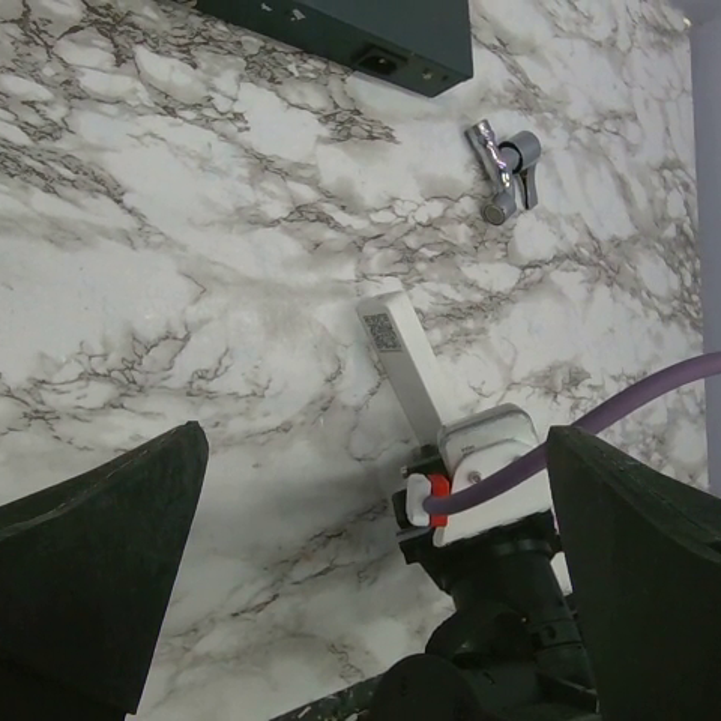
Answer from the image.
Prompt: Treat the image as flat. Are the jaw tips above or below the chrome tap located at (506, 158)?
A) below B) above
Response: A) below

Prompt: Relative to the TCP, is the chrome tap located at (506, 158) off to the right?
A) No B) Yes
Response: B) Yes

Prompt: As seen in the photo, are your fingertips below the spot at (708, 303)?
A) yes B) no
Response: A) yes

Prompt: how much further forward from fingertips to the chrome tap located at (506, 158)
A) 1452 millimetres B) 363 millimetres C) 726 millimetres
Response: B) 363 millimetres

